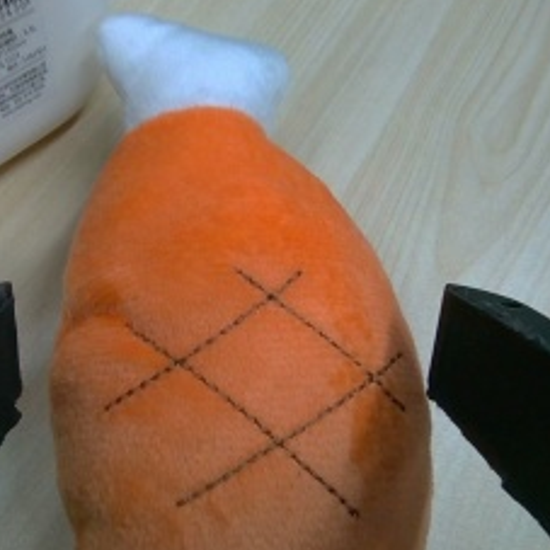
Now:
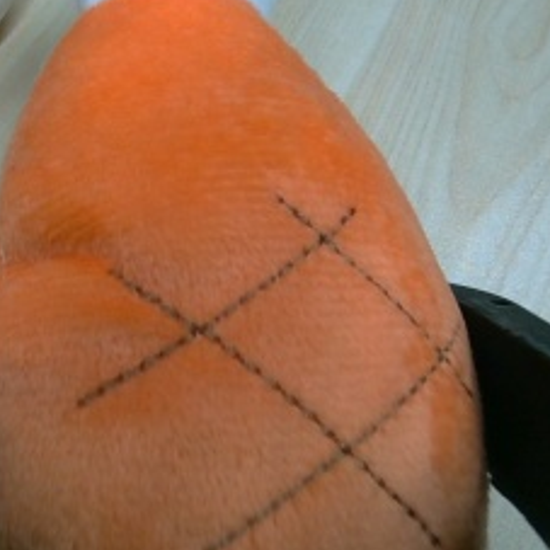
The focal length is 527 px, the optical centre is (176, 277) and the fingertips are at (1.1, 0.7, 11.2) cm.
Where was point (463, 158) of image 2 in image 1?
[448, 230]
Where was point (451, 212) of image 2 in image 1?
[436, 273]
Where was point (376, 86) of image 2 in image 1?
[379, 169]
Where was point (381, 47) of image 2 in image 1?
[384, 137]
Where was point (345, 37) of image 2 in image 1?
[355, 128]
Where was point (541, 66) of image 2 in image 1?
[512, 159]
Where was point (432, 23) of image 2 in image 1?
[425, 120]
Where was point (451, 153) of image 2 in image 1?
[438, 226]
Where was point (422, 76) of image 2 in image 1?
[416, 163]
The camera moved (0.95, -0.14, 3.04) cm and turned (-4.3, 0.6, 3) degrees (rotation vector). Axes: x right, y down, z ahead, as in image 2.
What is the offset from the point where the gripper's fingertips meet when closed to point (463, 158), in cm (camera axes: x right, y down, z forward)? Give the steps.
Match in image 1: (448, 230)
Lens distortion: small
Without the rotation = (448, 230) rotated by (4.3, -0.6, -3) degrees = (440, 176)
Shift in x = 440 − 463 = -23 px
Pixels from centre = 440 − 176 = 264 px
Depth = (focal length × move right − pixels from centre × move ahead) / shift = (527 × 0.95 − 264 × 3.04) / (-23) = (500.65 − 802.56) / (-23) = -301.91 / (-23) = 13.1 cm
Right of the camera = (x − centre x) × depth / focal length = (463 − 176) × 13.1 / 527 = 7.1 cm
Down from the camera = (y − centre y) × depth / focal length = (158 − 277) × 13.1 / 527 = -3.0 cm
From the fingertips = (right, down, depth) − fingertips = (7.1, -3.0, 13.1) − (1.1, 0.7, 11.2) = (6.0, -3.7, 1.9) cm
Between the fingers? no
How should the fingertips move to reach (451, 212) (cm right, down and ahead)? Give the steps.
Match in image 1: (436, 273)
Lens distortion: small
Without the rotation = (436, 273) rotated by (4.3, -0.6, -3) degrees = (429, 220)
Shift in x = 429 − 451 = -22 px
Pixels from centre = 429 − 176 = 253 px
Depth = (focal length × move right − pixels from centre × move ahead) / shift = (527 × 0.95 − 253 × 3.04) / (-22) = (500.65 − 769.12) / (-22) = -268.47 / (-22) = 12.2 cm
Right of the camera = (x − centre x) × depth / focal length = (451 − 176) × 12.2 / 527 = 6.4 cm
Down from the camera = (y − centre y) × depth / focal length = (212 − 277) × 12.2 / 527 = -1.5 cm
From the fingertips = (right, down, depth) − fingertips = (6.4, -1.5, 12.2) − (1.1, 0.7, 11.2) = (5.3, -2.2, 1.0) cm
Between the fingers? no
